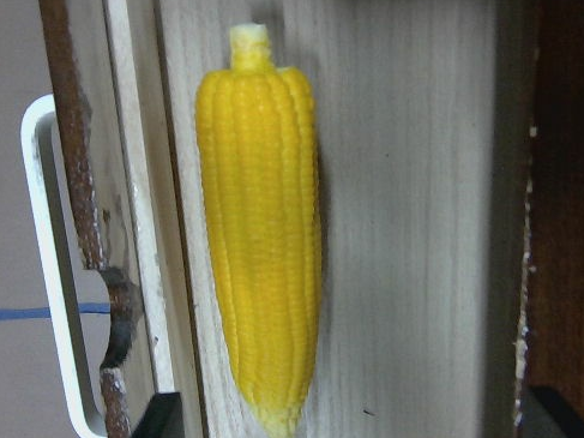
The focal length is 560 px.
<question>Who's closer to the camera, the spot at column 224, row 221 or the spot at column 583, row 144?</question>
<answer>The spot at column 583, row 144.</answer>
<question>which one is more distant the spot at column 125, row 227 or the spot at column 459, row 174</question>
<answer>The spot at column 459, row 174.</answer>
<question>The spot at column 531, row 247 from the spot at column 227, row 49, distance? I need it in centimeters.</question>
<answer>14.9 cm.</answer>
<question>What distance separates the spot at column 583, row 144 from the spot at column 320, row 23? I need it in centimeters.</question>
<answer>12.1 cm.</answer>
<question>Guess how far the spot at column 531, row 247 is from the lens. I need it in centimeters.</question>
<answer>18.2 cm.</answer>
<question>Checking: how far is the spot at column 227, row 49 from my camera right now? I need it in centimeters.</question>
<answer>24.2 cm.</answer>
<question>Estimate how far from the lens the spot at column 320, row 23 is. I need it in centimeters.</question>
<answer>24.0 cm.</answer>
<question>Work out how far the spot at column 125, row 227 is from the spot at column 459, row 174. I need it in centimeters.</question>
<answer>14.9 cm.</answer>
